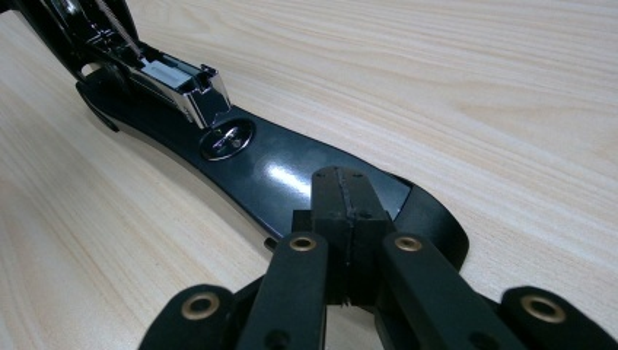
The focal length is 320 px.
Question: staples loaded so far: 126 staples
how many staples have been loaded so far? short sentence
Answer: 126 staples have been loaded so far.

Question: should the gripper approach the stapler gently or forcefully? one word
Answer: Gently

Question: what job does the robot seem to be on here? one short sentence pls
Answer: It seems to be working with an open stapler, though the exact step isn't clear.

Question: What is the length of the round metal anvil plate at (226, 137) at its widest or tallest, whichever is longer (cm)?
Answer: Estimated 2.7 cm.

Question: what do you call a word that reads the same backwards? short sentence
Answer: It's called a palindrome.

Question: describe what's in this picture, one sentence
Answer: A black gripper with brass-coloured rivets is in front of an open black stapler lying on a light wood-grain surface.

